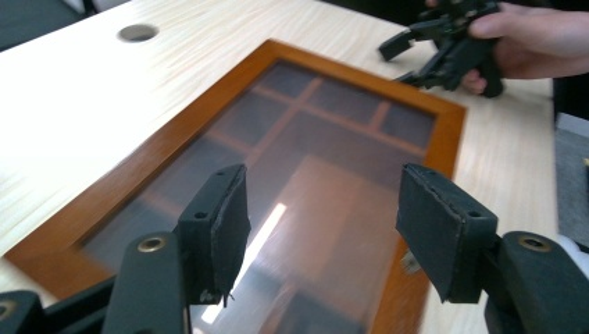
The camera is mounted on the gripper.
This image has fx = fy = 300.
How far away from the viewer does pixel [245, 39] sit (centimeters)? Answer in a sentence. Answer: Pixel [245, 39] lies at roughly 42 centimeters from the camera.
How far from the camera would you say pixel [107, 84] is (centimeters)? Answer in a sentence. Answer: Relative to the camera, pixel [107, 84] sits at a depth of 34 centimeters.
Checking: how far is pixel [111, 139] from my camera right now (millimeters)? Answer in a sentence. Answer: Pixel [111, 139] lies at roughly 285 millimeters from the camera.
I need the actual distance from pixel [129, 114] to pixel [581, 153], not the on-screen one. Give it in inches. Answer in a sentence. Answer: distance from pixel [129, 114] to pixel [581, 153] is roughly 76 inches
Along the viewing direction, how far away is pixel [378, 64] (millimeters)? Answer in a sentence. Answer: The camera is separated from pixel [378, 64] by 405 millimeters.
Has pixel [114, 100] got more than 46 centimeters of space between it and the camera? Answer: no
